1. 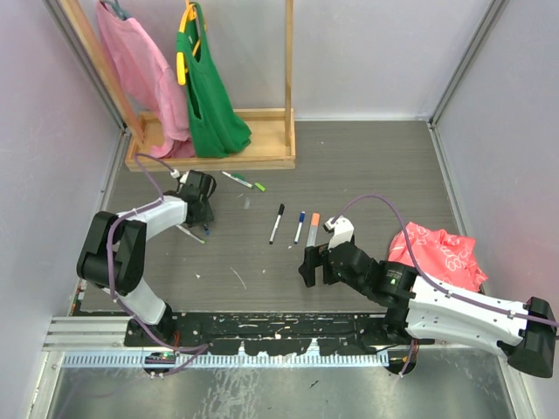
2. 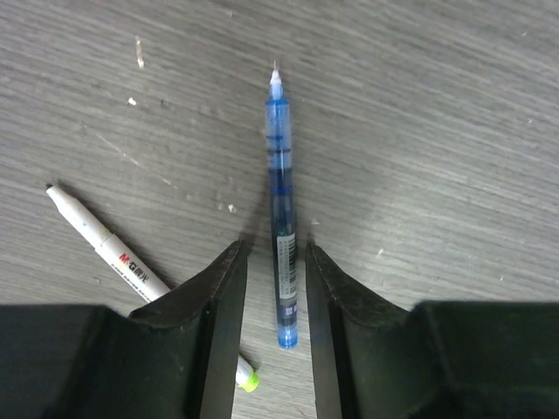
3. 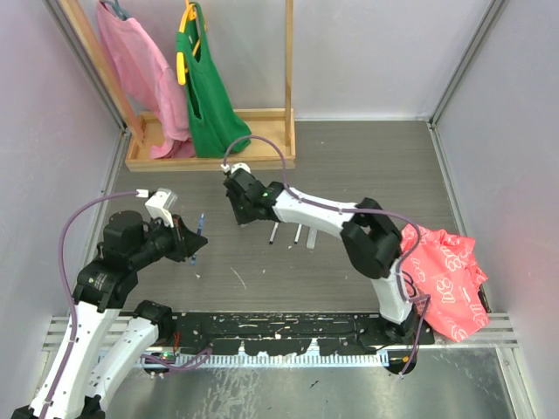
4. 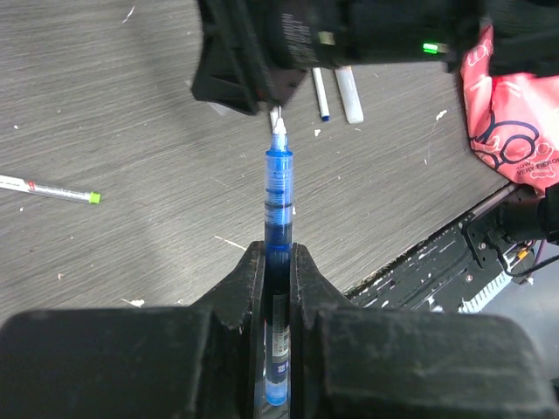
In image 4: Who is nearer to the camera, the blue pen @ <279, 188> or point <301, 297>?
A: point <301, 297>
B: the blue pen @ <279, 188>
A: point <301, 297>
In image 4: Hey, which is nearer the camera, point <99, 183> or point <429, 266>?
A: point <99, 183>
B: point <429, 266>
A: point <99, 183>
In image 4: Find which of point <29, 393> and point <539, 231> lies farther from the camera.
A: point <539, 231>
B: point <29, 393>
A: point <539, 231>
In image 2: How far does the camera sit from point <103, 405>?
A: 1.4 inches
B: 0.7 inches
A: 1.4 inches
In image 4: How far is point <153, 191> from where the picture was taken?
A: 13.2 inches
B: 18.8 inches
A: 13.2 inches
